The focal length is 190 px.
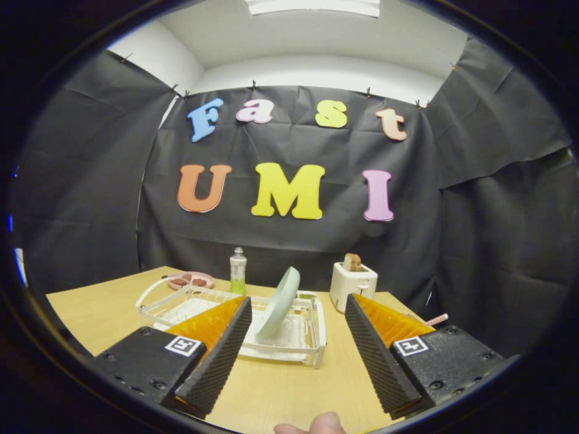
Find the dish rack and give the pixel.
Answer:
[312,337]

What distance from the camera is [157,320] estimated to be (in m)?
0.284

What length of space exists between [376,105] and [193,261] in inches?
60.13

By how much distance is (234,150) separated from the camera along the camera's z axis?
940mm

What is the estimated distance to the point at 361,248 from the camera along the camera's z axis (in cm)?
88.3

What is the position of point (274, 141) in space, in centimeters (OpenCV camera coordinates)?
(-8.5, -45.2, 94.2)

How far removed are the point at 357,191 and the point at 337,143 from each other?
31.8 centimetres

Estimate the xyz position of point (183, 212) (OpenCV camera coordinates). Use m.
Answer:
(-0.558, -0.030, 0.914)

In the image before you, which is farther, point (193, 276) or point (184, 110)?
point (184, 110)

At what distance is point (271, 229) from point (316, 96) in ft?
3.172

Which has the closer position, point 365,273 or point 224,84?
point 365,273

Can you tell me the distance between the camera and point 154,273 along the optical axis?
28.44 inches

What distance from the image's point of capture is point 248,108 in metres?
0.961

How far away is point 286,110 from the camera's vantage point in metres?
0.961

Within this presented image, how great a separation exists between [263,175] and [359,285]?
2.303 feet

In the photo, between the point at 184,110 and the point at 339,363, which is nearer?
the point at 339,363

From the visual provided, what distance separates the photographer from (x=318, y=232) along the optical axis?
0.892 m

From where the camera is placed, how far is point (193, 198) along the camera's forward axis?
3.023 feet
